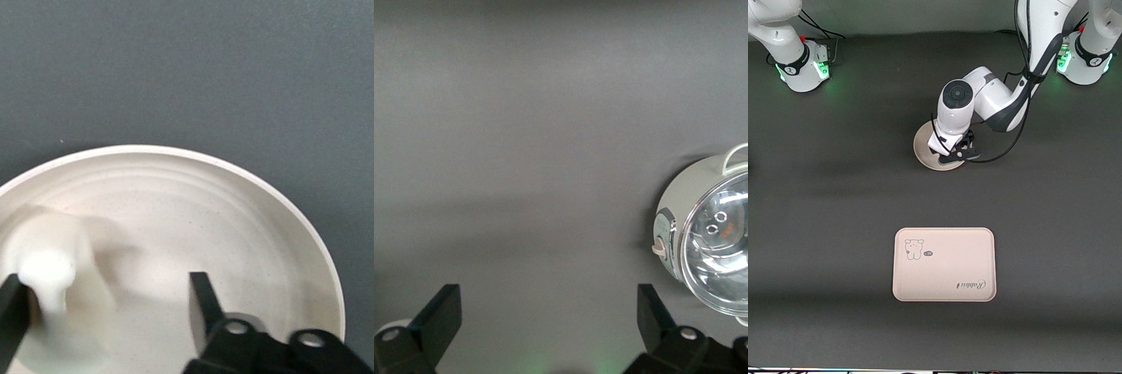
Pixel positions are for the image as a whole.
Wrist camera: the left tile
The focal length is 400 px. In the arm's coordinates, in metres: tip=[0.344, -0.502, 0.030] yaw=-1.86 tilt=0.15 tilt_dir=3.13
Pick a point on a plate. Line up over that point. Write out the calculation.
Plate: pixel (243, 215)
Spot straight below the gripper: (110, 273)
Gap right in the image ≈ 0.063 m
Gap up in the image ≈ 0.030 m
Image right, in the arm's axes = (cos(yaw), sin(yaw)) = (cos(-1.86), sin(-1.86)) = (-0.285, -0.958)
Image up, in the arm's axes = (-sin(yaw), cos(yaw)) = (0.958, -0.285)
Move = gap right * image right + gap up * image up = 0.063 * (-0.285, -0.958) + 0.030 * (0.958, -0.285) = (0.011, -0.069) m
New position = tip + move = (0.344, -0.502) + (0.011, -0.069) = (0.355, -0.571) m
Length of the move = sqrt(0.011^2 + (-0.069)^2) = 0.070 m
Already lined up (within 0.02 m)? 0.070 >= 0.02, so no
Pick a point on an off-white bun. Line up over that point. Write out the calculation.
Off-white bun: pixel (54, 281)
Spot straight below the gripper: (110, 273)
Gap right in the image ≈ -0.018 m
Gap up in the image ≈ 0.023 m (measured parallel to the ground, though from here the point appears below the landing spot)
Image right, in the arm's axes = (cos(yaw), sin(yaw)) = (cos(-1.86), sin(-1.86)) = (-0.285, -0.958)
Image up, in the arm's axes = (-sin(yaw), cos(yaw)) = (0.958, -0.285)
Move = gap right * image right + gap up * image up = -0.018 * (-0.285, -0.958) + 0.023 * (0.958, -0.285) = (0.027, 0.011) m
New position = tip + move = (0.344, -0.502) + (0.027, 0.011) = (0.371, -0.491) m
Length of the move = sqrt(0.027^2 + 0.011^2) = 0.029 m
Already lined up (within 0.02 m)? 0.029 >= 0.02, so no
